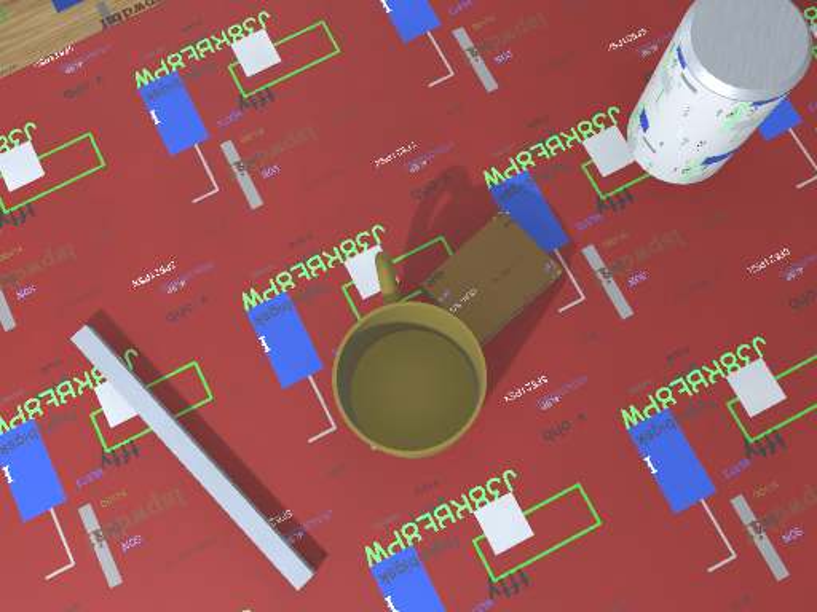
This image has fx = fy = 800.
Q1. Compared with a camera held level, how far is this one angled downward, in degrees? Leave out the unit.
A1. 78

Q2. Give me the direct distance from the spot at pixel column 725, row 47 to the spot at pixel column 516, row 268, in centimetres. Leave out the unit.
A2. 16.6

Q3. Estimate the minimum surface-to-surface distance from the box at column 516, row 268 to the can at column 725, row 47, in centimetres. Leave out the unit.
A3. 8.7

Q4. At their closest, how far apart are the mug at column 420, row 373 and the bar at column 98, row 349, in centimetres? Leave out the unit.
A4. 7.4

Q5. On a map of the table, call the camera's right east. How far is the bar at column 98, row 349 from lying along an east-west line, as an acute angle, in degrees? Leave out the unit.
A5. 45

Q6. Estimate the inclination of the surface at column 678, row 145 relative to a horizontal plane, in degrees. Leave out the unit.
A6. 90

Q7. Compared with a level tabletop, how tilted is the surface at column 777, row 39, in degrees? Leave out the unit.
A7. 0

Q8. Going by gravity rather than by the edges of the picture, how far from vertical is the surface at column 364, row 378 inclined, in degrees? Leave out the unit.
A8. 90

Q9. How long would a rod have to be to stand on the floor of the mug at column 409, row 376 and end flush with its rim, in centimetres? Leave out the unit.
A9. 6.9

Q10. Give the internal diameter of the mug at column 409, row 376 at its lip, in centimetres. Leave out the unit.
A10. 7.7

